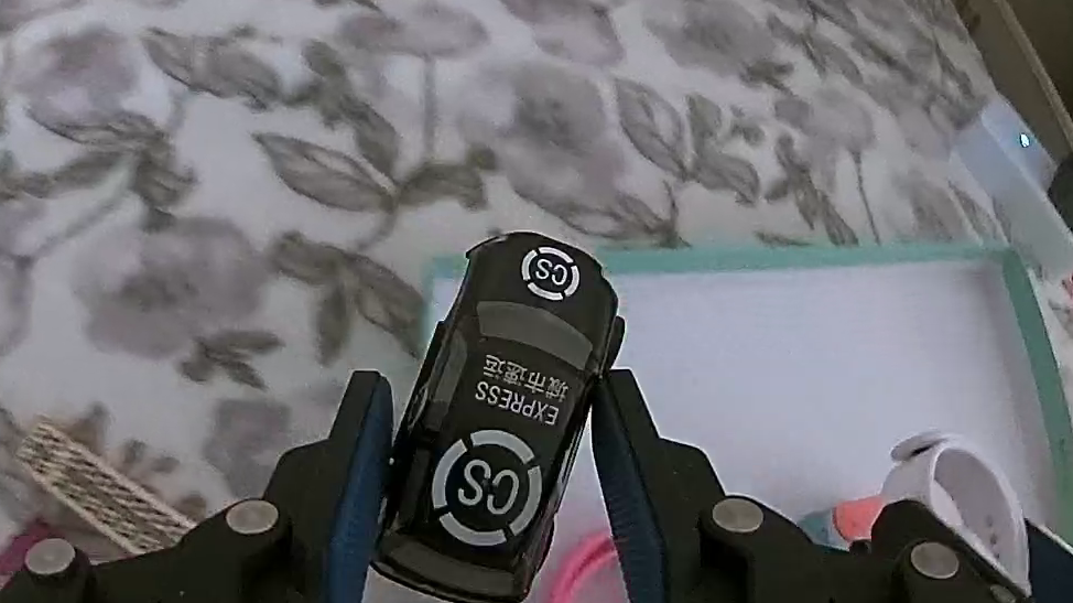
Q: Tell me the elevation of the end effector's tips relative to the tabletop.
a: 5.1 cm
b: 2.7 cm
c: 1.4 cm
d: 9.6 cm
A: d: 9.6 cm
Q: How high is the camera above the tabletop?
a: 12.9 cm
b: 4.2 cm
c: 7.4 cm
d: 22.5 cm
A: d: 22.5 cm
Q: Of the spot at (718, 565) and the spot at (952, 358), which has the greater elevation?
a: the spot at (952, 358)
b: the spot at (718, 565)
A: b: the spot at (718, 565)
